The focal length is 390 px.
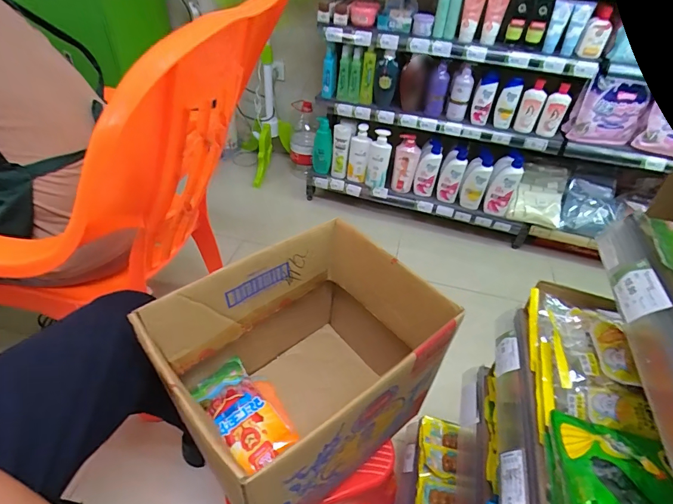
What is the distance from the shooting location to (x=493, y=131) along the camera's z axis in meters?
1.382

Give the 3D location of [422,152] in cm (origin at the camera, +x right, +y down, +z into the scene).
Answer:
(33.1, -38.1, 147.7)

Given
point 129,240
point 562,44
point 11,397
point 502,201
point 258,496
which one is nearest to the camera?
point 258,496

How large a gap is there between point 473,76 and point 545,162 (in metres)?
0.460

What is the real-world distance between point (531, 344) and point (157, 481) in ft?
2.845

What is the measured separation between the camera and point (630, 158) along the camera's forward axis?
133.3cm

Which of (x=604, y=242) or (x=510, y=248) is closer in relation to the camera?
(x=604, y=242)

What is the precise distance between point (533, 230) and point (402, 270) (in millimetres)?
1134

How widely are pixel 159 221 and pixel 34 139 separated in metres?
0.206

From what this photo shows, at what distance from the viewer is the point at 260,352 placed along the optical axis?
70.8 centimetres

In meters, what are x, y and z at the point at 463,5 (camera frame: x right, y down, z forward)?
(0.410, -0.794, 1.239)

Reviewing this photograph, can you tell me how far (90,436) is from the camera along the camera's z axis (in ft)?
1.602

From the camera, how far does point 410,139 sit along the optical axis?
145.8 cm

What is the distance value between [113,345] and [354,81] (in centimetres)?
131.4

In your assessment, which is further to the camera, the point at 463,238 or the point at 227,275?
the point at 463,238

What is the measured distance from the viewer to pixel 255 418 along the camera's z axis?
0.569 meters

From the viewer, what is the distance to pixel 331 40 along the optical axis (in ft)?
4.581

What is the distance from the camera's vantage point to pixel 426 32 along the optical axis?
1.313m

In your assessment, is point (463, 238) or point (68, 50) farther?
point (463, 238)

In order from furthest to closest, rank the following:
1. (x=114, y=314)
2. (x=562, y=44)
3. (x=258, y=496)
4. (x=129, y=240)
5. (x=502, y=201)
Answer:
(x=502, y=201), (x=562, y=44), (x=129, y=240), (x=114, y=314), (x=258, y=496)

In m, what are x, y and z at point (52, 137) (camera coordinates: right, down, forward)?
(-0.438, -0.177, 0.593)

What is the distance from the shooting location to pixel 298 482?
1.413ft

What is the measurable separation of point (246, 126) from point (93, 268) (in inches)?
43.70
